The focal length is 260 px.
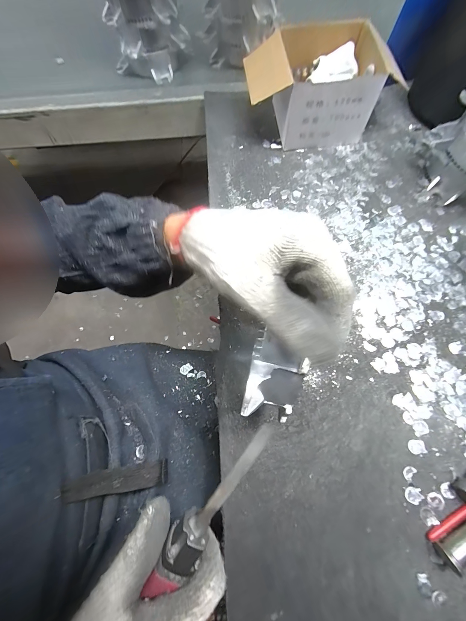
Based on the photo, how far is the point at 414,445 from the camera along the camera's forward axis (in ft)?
0.94

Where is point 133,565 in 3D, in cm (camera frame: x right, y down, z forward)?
(-6.9, 17.7, 17.9)

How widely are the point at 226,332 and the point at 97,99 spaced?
0.58 m

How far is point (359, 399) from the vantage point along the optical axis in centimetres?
30.5

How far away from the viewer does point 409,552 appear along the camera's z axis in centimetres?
25.6

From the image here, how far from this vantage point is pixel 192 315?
1.19m

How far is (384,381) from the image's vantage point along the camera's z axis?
1.022 feet

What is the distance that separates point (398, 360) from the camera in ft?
1.05

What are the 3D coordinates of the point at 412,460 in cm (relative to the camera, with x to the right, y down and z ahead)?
(19.7, 16.4, 28.3)

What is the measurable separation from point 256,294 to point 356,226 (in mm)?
298

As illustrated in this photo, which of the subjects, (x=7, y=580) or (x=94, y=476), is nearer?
(x=7, y=580)

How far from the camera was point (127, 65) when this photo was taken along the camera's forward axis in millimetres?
553

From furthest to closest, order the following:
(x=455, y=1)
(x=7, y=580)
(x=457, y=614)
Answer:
(x=455, y=1), (x=457, y=614), (x=7, y=580)

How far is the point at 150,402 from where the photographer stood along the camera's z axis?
334 mm

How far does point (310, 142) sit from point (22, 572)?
1.985ft

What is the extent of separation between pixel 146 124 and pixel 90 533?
2.323 ft

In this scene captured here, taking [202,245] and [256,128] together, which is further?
[256,128]

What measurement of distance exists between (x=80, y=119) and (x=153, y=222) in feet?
1.76

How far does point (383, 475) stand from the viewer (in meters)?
0.28

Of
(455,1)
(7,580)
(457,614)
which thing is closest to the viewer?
(7,580)

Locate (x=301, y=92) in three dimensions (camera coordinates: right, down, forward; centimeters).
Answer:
(9.7, -30.6, 36.2)

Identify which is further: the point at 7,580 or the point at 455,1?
the point at 455,1

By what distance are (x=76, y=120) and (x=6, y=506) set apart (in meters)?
0.68
